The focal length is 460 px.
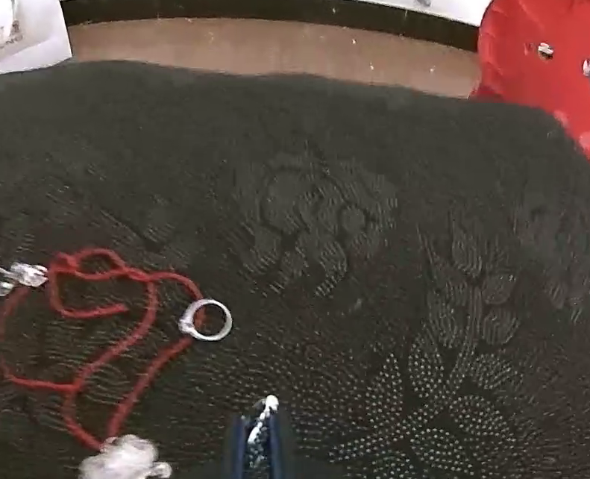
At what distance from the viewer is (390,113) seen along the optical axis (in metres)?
0.314

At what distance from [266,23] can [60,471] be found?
4.784 ft

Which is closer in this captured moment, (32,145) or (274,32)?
(32,145)

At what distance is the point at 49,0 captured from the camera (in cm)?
100.6

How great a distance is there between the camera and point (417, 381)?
7.42 inches

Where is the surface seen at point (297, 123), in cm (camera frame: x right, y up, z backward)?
(0.3, 7.6, -29.3)

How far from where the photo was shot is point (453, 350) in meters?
0.200

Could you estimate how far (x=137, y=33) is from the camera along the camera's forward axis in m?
1.295

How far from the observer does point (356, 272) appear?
22.2cm

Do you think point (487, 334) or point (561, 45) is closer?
point (487, 334)

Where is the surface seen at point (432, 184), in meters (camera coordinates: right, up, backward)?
(0.084, 0.035, -0.270)

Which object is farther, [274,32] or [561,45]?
[274,32]

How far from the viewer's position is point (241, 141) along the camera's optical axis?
27.7 cm

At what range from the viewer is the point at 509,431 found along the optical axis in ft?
0.578

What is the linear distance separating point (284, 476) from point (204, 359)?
106 millimetres

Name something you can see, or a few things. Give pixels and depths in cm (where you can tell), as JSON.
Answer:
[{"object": "pendant", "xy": [121, 471], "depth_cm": 14.3}, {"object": "ring", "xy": [209, 319]}, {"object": "cord", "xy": [154, 305]}]

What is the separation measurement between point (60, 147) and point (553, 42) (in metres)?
0.517

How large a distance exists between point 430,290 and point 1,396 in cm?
20.9
